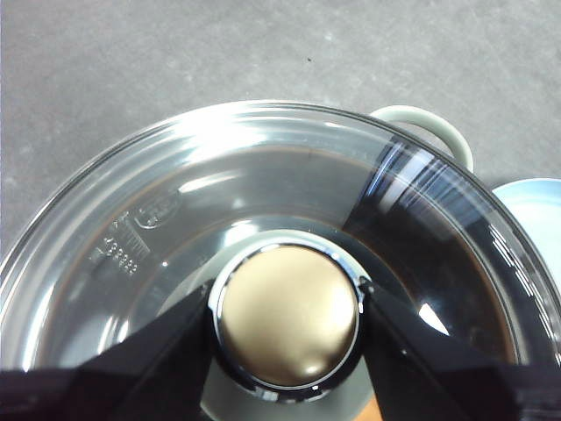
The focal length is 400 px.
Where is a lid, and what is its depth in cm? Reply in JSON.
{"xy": [216, 177], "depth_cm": 21.3}
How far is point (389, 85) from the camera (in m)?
0.406
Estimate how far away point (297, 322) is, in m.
0.107
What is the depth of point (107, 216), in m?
0.186
